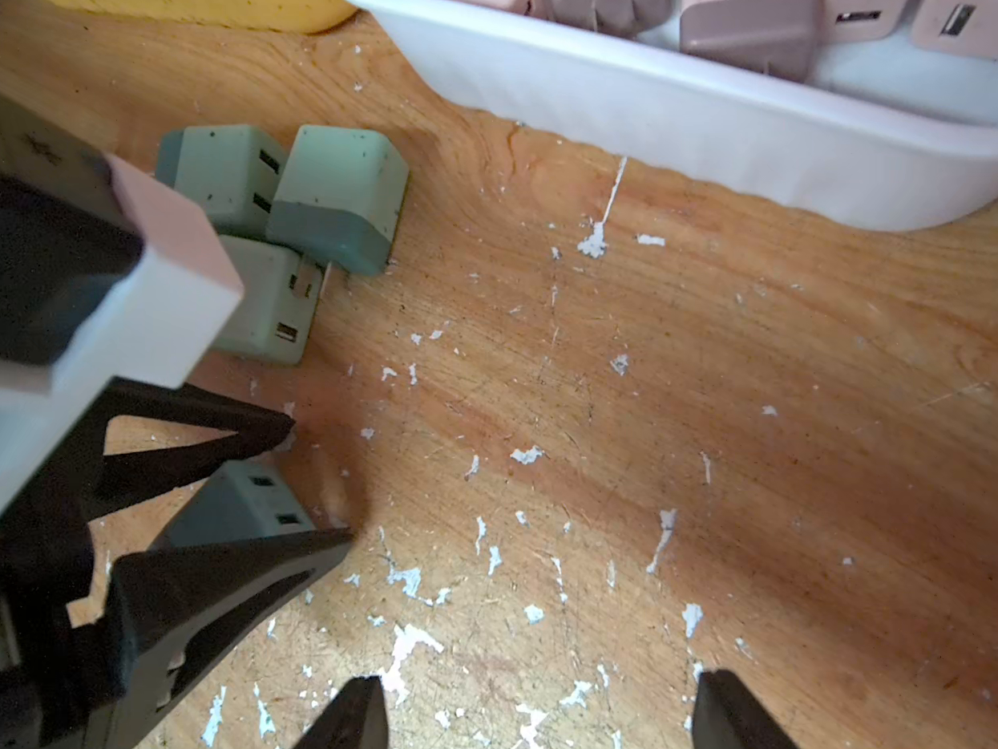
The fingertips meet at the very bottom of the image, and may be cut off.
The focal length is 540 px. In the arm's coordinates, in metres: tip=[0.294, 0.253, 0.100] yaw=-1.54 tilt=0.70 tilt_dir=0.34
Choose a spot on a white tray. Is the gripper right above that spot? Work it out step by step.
White tray: at (889, 144)
Going straight down, the gripper lands at: (606, 616)
Gap right in the picture ≈ 0.071 m
Gap up in the picture ≈ 0.105 m
Picture right, in the arm's axes = (cos(yaw), sin(yaw)) = (cos(-1.54), sin(-1.54)) = (0.031, -1.000)
Picture up, in the arm's axes = (-sin(yaw), cos(yaw)) = (1.000, 0.031)
Move = gap right × picture right + gap up × picture up = 0.071 × (0.031, -1.000) + 0.105 × (1.000, 0.031) = (0.107, -0.068) m
Goal = tip + move = (0.294, 0.253) + (0.107, -0.068) = (0.401, 0.185) m
Distance to move = √(0.107² + (-0.068)²) = 0.127 m
Lined up (within 0.02 m)? 0.127 ≥ 0.02, so no
